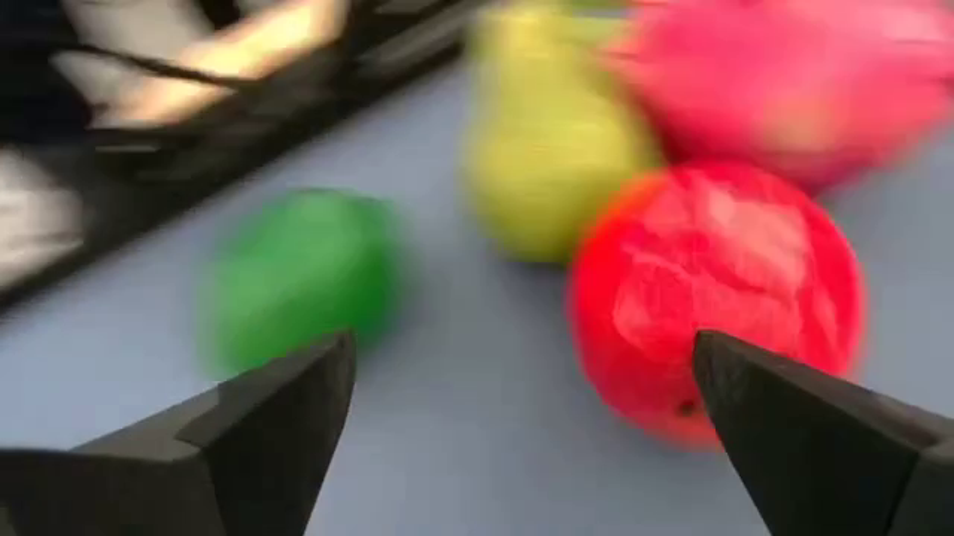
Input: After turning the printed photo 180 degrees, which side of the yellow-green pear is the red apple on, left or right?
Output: Left
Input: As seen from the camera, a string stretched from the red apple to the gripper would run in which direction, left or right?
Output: Left
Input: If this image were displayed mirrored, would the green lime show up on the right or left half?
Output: Right
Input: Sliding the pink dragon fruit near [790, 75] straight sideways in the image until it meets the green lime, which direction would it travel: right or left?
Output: Left
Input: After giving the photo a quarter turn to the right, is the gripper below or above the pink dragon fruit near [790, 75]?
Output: Above
